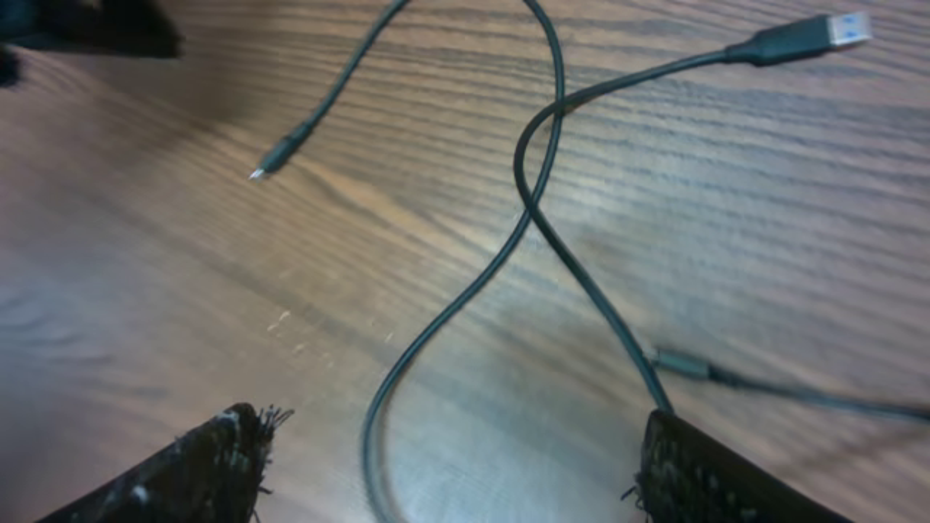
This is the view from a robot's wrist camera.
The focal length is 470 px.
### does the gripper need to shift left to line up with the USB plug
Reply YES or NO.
NO.

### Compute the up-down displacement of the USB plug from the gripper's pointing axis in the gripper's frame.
73 mm up.

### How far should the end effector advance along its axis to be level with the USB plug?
Roughly 137 mm.

